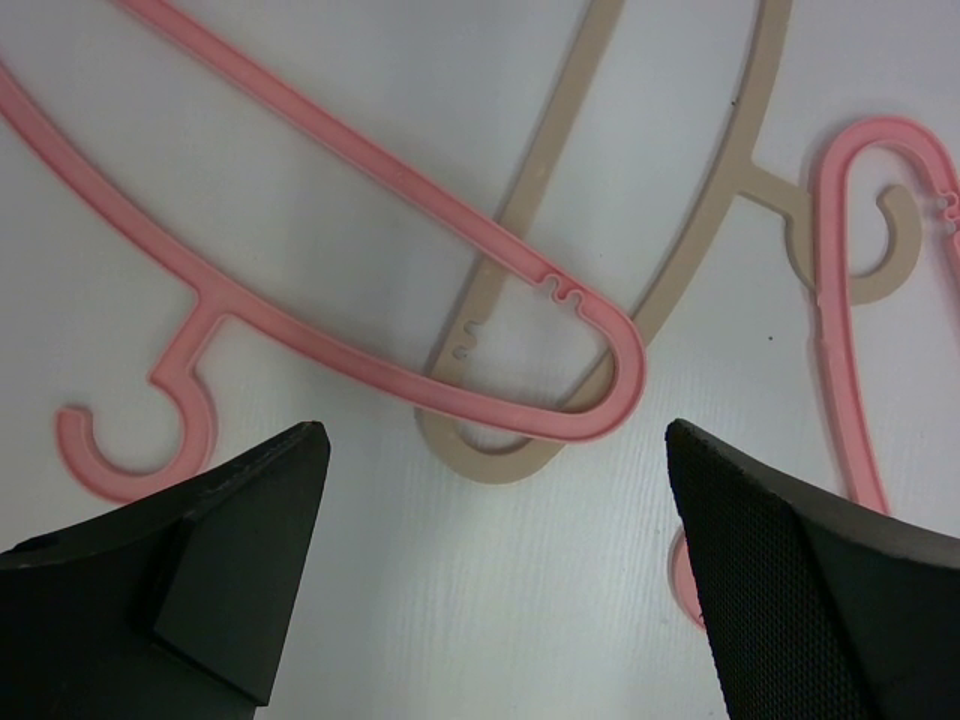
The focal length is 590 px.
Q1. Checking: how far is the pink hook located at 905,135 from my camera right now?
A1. 12.9 inches

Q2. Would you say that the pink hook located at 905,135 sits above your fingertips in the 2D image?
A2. yes

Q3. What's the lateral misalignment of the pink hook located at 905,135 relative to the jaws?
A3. right: 9.2 inches

